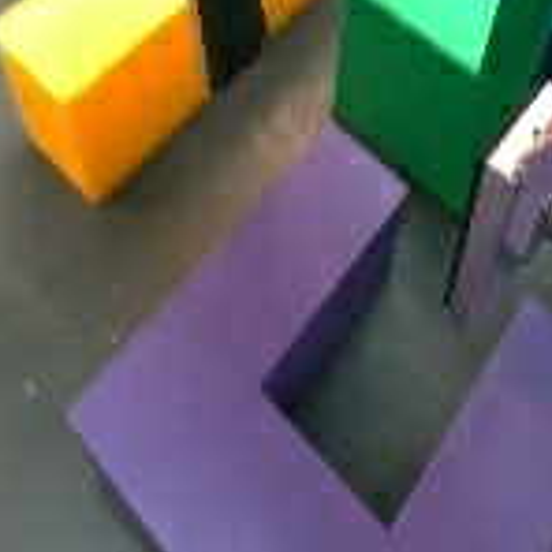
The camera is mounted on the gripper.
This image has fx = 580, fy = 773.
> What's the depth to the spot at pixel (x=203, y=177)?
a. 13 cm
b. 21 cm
b
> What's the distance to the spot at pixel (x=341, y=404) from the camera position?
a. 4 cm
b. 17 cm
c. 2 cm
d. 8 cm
b
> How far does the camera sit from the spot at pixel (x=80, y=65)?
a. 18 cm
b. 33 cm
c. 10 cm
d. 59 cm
a
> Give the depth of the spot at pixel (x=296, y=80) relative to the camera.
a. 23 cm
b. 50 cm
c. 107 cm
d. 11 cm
a
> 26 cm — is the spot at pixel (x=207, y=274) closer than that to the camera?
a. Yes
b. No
a
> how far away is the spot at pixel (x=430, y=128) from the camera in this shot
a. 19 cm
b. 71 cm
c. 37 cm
a
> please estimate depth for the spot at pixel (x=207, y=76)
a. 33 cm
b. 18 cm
b
